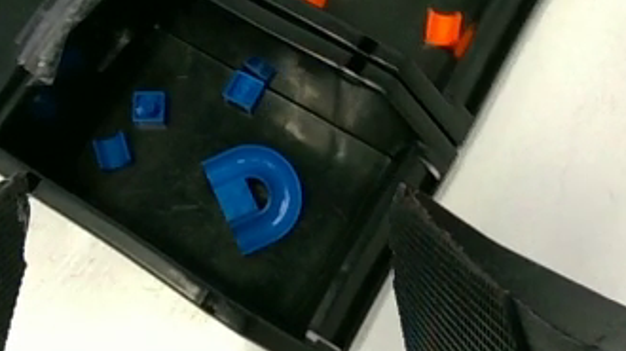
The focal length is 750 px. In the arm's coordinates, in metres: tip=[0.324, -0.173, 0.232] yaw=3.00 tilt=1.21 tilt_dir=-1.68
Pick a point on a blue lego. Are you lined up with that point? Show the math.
Blue lego: at (230, 169)
Spot straight below the gripper: (270, 291)
Gap right in the image ≈ -0.018 m
Gap up in the image ≈ 0.055 m
Image right, in the arm's axes = (cos(yaw), sin(yaw)) = (cos(3.00), sin(3.00)) = (-0.990, 0.141)
Image up, in the arm's axes = (-sin(yaw), cos(yaw)) = (-0.141, -0.990)
Move = gap right × image right + gap up × image up = -0.018 × (-0.990, 0.141) + 0.055 × (-0.141, -0.990) = (0.010, -0.057) m
Target = tip + move = (0.324, -0.173) + (0.010, -0.057) = (0.334, -0.230) m
Length of the move = √(0.010² + (-0.057)²) = 0.058 m
Lined up (within 0.02 m)? 0.058 ≥ 0.02, so no
